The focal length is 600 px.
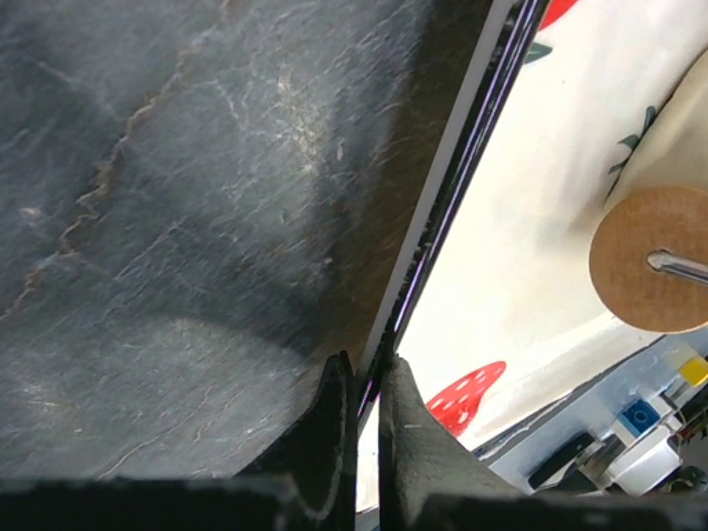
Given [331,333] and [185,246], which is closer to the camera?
[185,246]

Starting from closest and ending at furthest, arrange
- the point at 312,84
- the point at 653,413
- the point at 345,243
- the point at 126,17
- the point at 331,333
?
1. the point at 126,17
2. the point at 312,84
3. the point at 345,243
4. the point at 331,333
5. the point at 653,413

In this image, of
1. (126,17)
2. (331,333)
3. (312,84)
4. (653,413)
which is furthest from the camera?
(653,413)

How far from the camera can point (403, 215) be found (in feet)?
0.42

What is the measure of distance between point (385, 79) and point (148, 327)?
0.191 ft

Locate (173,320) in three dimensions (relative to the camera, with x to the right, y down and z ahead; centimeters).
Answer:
(-3.2, 1.0, 10.8)

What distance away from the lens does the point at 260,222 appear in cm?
10.3

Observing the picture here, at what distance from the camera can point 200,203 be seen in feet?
0.30

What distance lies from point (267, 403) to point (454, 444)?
0.239ft

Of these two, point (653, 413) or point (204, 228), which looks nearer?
point (204, 228)

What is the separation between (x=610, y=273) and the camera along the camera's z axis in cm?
17.6

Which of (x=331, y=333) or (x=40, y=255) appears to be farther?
(x=331, y=333)

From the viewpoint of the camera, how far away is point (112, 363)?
0.351 feet

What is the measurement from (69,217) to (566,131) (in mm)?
104

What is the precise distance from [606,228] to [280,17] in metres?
0.13

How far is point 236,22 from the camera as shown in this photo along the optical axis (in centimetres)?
7.5

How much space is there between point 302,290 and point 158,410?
0.130 ft

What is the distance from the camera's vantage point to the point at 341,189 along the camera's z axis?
10.9 cm

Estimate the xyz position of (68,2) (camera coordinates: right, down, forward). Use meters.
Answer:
(-0.029, -0.027, 0.063)

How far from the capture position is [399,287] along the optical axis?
0.12 meters

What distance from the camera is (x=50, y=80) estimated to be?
0.07m

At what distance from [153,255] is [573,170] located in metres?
0.11

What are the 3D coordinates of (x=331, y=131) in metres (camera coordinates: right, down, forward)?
(-0.003, -0.021, 0.097)
